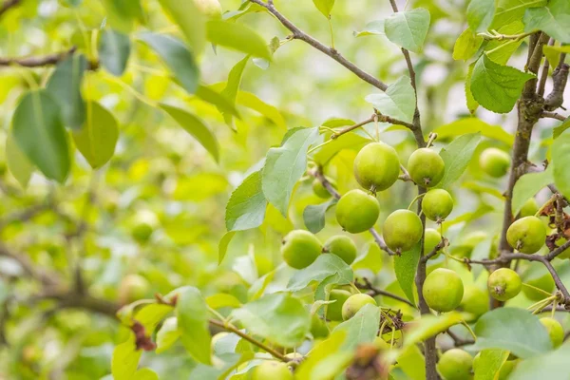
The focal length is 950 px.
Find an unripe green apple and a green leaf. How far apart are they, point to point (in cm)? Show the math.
Unripe green apple: pixel (376, 166), depth ≈ 69.5 cm
Green leaf: pixel (42, 134), depth ≈ 58.9 cm
Offset across the image ≈ 21.9 cm
Depth offset = 69.5 − 58.9 = 10.6 cm
Distance = √(offset across the image² + depth offset²) = √(21.9² + 10.6²) = 24.3 cm
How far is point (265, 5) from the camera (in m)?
0.767
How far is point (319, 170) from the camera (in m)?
0.884
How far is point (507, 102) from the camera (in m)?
0.712
